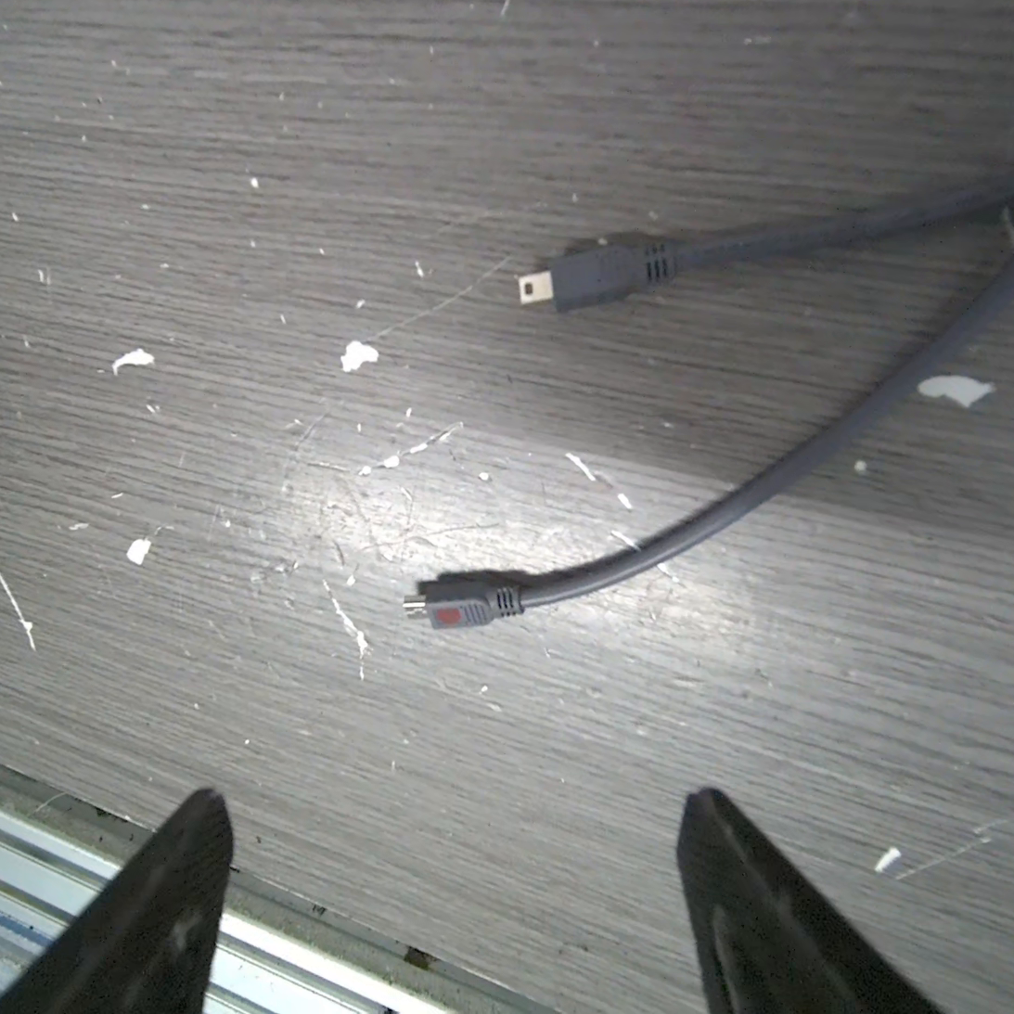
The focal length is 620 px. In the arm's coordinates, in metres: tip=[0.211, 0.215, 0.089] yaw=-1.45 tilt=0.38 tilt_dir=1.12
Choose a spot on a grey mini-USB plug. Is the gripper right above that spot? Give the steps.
Grey mini-USB plug: pixel (594, 274)
Spot straight below the gripper: (560, 599)
Gap right in the picture ≈ 0.005 m
Gap up in the picture ≈ 0.076 m
Picture right, in the arm's axes = (cos(yaw), sin(yaw)) = (cos(-1.45), sin(-1.45)) = (0.121, -0.993)
Picture up, in the arm's axes = (-sin(yaw), cos(yaw)) = (0.993, 0.121)
Move = gap right * picture right + gap up * picture up = 0.005 * (0.121, -0.993) + 0.076 * (0.993, 0.121) = (0.076, 0.004) m
New position = tip + move = (0.211, 0.215) + (0.076, 0.004) = (0.287, 0.219) m
Distance to move = sqrt(0.076^2 + 0.004^2) = 0.076 m
Lined up (within 0.02 m)? 0.076 >= 0.02, so no
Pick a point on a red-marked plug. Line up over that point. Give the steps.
Red-marked plug: pixel (464, 608)
Spot straight below the gripper: (560, 599)
Gap right in the picture ≈ -0.027 m
Gap up in the picture ≈ -0.007 m
Picture right, in the arm's axes = (cos(yaw), sin(yaw)) = (cos(-1.45), sin(-1.45)) = (0.121, -0.993)
Picture up, in the arm's axes = (-sin(yaw), cos(yaw)) = (0.993, 0.121)
Move = gap right * picture right + gap up * picture up = -0.027 * (0.121, -0.993) + (-0.007) * (0.993, 0.121) = (-0.010, 0.026) m
New position = tip + move = (0.211, 0.215) + (-0.010, 0.026) = (0.201, 0.241) m
Distance to move = sqrt((-0.010)^2 + 0.026^2) = 0.028 m
Already lined up (within 0.02 m)? 0.028 >= 0.02, so no
